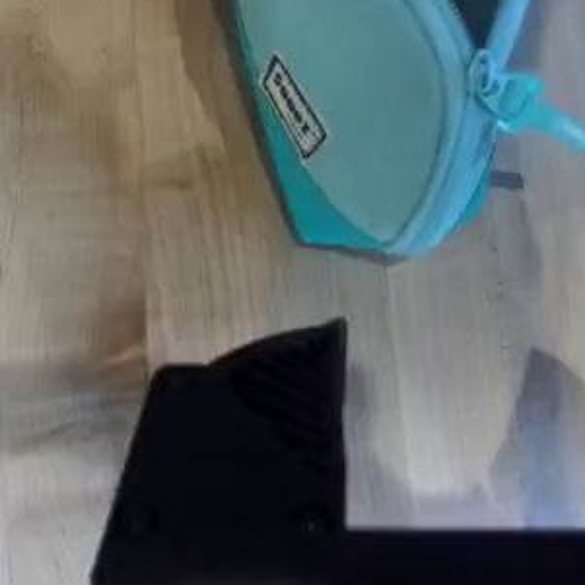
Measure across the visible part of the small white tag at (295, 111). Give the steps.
Actual span ≈ 3.2 cm
Opposite edges: (268, 67), (317, 148)
Span in pixels = √((317 − 268)² + (148 − 67)²) = 95 px
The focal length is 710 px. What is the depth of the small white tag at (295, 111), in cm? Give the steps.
Distance from the camera = focal length × actual span ÷ span in pixels = 710 × 3.2 ÷ 95 = 23.9 cm
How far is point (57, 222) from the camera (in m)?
0.254
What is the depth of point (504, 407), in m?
0.284
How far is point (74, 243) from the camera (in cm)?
25.4
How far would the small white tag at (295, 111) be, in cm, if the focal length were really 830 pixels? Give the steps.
Distance from the camera = focal length × actual span ÷ span in pixels = 830 × 3.2 ÷ 95 = 28.0 cm
